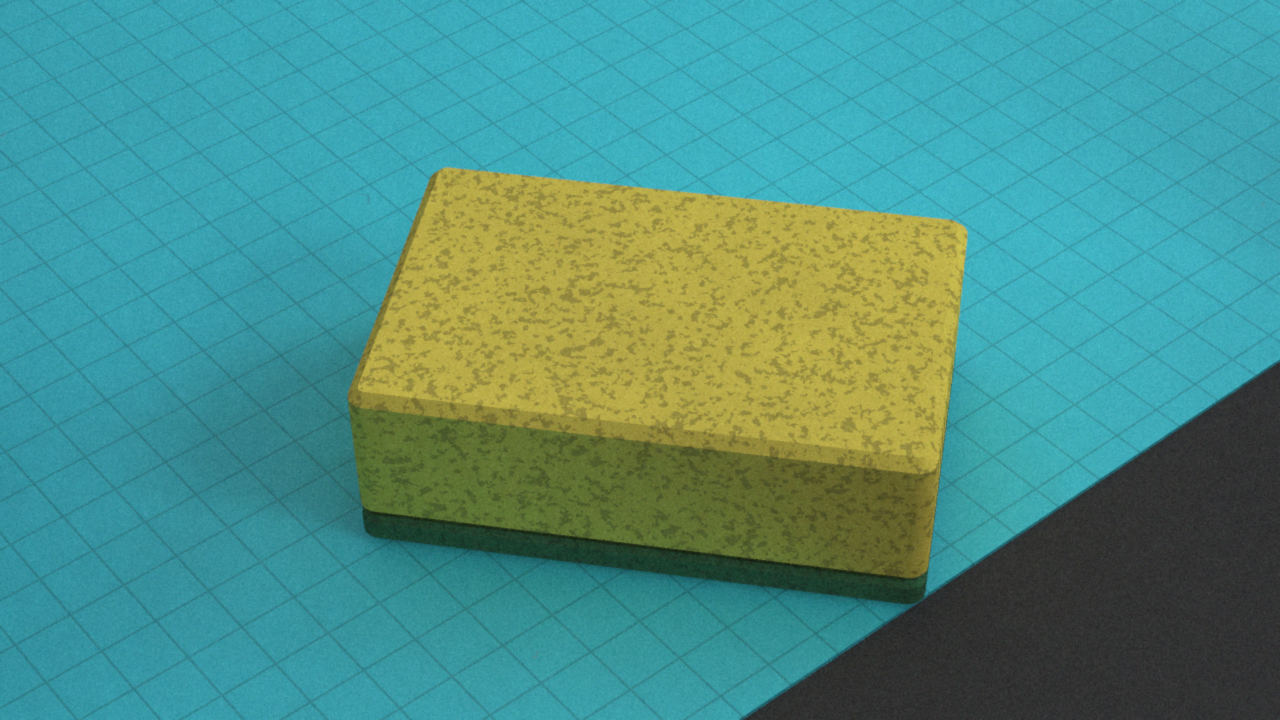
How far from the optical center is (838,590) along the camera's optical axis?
44.0 cm

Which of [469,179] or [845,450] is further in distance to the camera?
[469,179]

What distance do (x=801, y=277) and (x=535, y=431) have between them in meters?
0.060

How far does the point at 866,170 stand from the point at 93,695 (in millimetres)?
202

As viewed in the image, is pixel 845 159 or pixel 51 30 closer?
pixel 845 159

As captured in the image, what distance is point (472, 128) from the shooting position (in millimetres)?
543

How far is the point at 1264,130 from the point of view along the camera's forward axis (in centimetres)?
53.9

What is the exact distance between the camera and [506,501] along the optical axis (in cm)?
44.0

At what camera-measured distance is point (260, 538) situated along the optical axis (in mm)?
454

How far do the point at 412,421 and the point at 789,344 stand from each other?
0.222ft

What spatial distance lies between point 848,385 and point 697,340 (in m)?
0.029

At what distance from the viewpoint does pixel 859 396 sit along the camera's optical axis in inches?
16.84

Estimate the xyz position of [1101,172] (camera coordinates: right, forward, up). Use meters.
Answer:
(0.099, 0.529, 0.040)

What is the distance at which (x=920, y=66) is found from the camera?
0.558 meters

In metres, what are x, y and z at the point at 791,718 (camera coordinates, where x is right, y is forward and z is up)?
(0.026, 0.423, -0.061)

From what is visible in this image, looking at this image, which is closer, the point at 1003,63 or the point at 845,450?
the point at 845,450

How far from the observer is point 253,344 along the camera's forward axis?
1.616 feet
